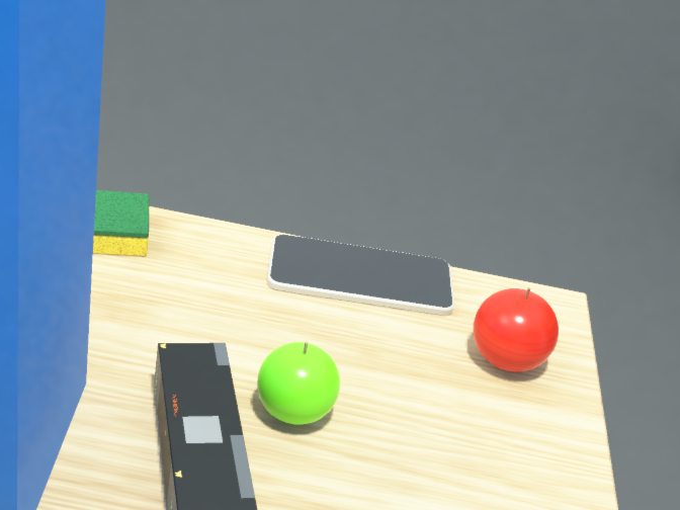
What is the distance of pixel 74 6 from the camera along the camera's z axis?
0.552 meters

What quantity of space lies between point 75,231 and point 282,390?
19.0 cm

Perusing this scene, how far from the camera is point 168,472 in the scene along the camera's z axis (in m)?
0.701

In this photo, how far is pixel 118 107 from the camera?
2.683 m

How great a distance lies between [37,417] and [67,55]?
218mm

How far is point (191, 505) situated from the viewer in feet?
2.160

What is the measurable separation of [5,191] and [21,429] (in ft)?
0.606

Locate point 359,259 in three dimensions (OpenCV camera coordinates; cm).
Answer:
(1.7, 0.4, 96.2)

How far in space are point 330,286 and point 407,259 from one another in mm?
90

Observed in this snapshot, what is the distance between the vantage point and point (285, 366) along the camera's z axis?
2.490 feet

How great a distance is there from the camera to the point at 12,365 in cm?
52.8

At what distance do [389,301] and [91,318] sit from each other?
0.246 metres

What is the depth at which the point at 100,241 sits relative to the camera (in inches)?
35.75

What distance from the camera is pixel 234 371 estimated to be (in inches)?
32.40

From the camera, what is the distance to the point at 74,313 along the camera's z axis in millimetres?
694

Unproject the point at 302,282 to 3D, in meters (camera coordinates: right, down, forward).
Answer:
(-0.032, 0.023, 0.918)

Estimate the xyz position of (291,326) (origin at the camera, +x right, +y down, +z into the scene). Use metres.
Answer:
(-0.039, 0.058, 0.881)

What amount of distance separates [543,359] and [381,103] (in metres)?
2.150
